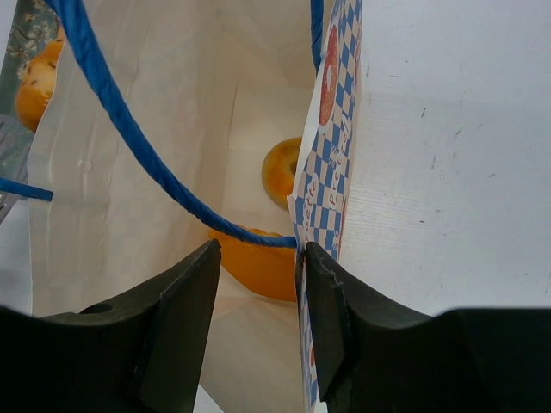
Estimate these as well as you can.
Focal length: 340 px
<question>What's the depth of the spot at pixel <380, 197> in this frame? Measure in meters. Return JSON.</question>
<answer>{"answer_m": 0.387}</answer>
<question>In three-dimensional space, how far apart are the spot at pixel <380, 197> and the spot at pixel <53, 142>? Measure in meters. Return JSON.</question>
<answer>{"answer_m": 0.316}</answer>
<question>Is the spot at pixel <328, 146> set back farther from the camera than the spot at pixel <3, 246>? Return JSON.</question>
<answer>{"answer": false}</answer>
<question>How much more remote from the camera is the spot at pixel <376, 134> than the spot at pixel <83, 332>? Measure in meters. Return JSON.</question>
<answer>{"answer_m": 0.347}</answer>
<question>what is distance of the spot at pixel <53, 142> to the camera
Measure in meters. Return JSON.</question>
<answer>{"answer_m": 0.192}</answer>
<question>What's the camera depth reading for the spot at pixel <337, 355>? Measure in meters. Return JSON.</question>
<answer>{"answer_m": 0.074}</answer>
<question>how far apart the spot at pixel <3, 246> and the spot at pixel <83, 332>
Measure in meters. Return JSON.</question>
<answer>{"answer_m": 0.529}</answer>
